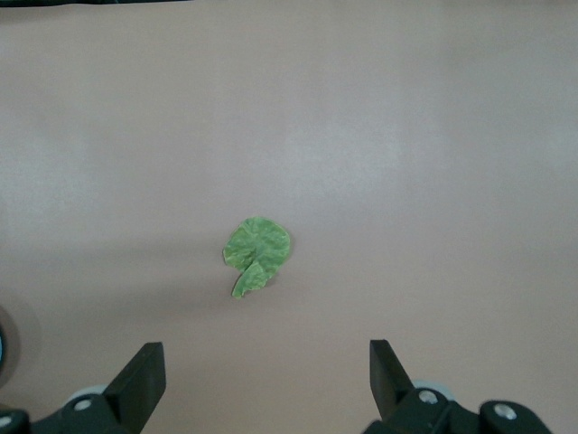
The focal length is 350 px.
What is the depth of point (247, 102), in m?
0.597
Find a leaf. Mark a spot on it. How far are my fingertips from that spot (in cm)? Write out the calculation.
Where the fingertips would meet: pixel (268, 345), depth ≈ 16.4 cm
Leaf: pixel (257, 248), depth ≈ 60.9 cm
Ahead = object depth - fingertip depth = 60.9 - 16.4 = 44.5 cm
Right of the fingertips ≈ -4.7 cm
Down from the fingertips ≈ -0.8 cm
Distance = √(ahead² + right² + down²) = √(44.5² + (-4.7)² + (-0.8)²) = 44.8 cm
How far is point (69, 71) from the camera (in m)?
0.585
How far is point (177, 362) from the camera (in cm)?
62.1
